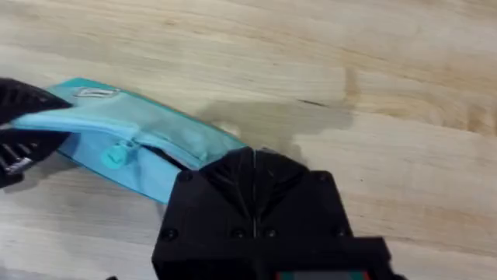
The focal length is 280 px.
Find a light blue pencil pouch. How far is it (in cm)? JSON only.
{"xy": [137, 141], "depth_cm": 20.8}
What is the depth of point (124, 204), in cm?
30.1
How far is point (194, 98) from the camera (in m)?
0.306
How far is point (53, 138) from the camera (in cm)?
21.8
